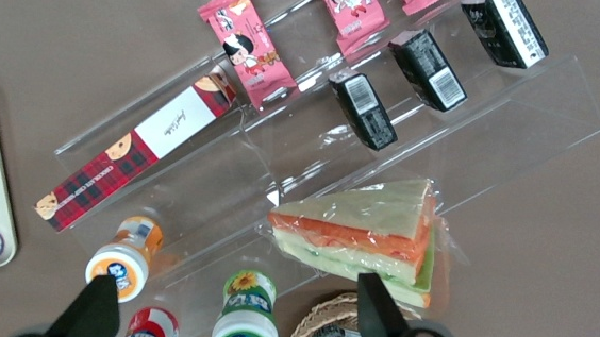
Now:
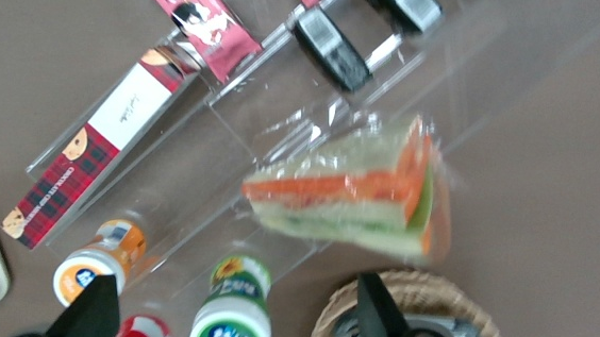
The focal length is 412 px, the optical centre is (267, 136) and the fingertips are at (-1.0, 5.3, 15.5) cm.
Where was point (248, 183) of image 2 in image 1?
[275, 212]
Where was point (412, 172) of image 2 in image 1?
[423, 238]
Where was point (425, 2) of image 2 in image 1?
[453, 86]
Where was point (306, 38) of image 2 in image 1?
[348, 98]
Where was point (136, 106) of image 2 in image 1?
[182, 124]
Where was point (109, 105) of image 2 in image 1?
[156, 118]
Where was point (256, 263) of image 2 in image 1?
[268, 279]
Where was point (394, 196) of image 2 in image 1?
[409, 258]
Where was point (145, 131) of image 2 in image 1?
[181, 143]
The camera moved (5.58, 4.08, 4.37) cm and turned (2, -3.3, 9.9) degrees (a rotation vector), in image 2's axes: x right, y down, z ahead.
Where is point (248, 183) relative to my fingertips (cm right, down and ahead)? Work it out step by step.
In image 1: (275, 212)
Lens distortion: small
Corrected for the turn = (275, 212) rotated by (-2, 3.3, -9.9) degrees = (313, 223)
Disparity in x = 313 − 248 = 65 px
Pixels from centre = 313 − 267 = 46 px
Depth = (focal length × move right − pixels from centre × move ahead) / disparity = (412 × 5.58 − 46 × 4.37) / 65 = (2298.96 − 201.02) / 65 = 2097.94 / 65 = 32.3 cm
Right of the camera = (x − centre x) × depth / focal length = (248 − 267) × 32.3 / 412 = -1.5 cm
Down from the camera = (y − centre y) × depth / focal length = (183 − 136) × 32.3 / 412 = 3.7 cm
Offset = (right, down, depth) − fingertips = (-1.5, 3.7, 32.3) − (-1.0, 5.3, 15.5) = (-0.5, -1.6, 16.8) cm
Would the fingertips close on that exact spot? no
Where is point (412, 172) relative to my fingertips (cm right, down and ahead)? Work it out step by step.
In image 1: (423, 238)
Lens distortion: small
Corrected for the turn = (423, 238) rotated by (-2, 3.3, -9.9) degrees = (469, 225)
Disparity in x = 469 − 412 = 57 px
Pixels from centre = 469 − 267 = 202 px
Depth = (focal length × move right − pixels from centre × move ahead) / disparity = (412 × 5.58 − 202 × 4.37) / 57 = (2298.96 − 882.74) / 57 = 1416.22 / 57 = 24.8 cm
Right of the camera = (x − centre x) × depth / focal length = (412 − 267) × 24.8 / 412 = 8.7 cm
Down from the camera = (y − centre y) × depth / focal length = (172 − 136) × 24.8 / 412 = 2.2 cm
Offset = (right, down, depth) − fingertips = (8.7, 2.2, 24.8) − (-1.0, 5.3, 15.5) = (9.7, -3.1, 9.3) cm
Would the fingertips close on that exact spot? no
